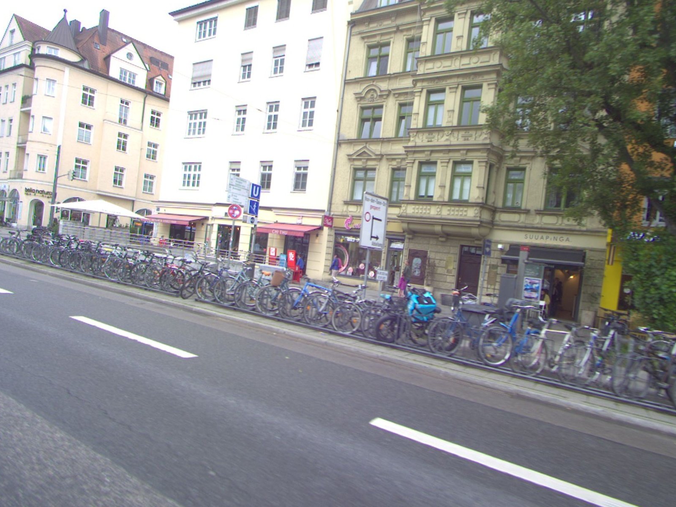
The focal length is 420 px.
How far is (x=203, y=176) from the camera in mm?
29992

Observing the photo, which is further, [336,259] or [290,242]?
[290,242]

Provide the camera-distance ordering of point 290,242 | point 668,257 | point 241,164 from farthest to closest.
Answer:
point 241,164 → point 290,242 → point 668,257

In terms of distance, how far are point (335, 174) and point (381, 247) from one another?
460 inches

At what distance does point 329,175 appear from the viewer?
24.1 m

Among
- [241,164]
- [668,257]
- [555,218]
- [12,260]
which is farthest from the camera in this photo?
[241,164]

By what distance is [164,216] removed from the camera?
101 ft

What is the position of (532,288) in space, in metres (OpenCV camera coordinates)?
(5.65, 0.98, 11.99)

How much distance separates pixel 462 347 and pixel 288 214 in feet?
62.8

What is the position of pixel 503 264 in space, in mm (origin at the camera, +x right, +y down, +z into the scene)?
(7508, 489, 18770)

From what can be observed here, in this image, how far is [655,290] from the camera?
972cm

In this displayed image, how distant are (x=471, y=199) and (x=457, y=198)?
2.73 feet

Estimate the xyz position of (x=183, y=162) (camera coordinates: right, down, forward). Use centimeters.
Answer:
(-1142, -646, 3130)

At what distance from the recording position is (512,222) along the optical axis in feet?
61.2

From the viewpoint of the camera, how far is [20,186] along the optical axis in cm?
4425

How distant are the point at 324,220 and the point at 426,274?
249 inches

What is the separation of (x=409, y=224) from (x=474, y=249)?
15.3 ft

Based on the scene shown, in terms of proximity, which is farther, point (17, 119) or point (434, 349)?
point (17, 119)

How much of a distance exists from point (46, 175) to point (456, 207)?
4379 centimetres

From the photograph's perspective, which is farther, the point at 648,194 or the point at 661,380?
the point at 648,194

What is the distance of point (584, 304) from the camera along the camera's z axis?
17.0 metres

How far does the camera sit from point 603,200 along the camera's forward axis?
1070 cm

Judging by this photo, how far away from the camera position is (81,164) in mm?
46189
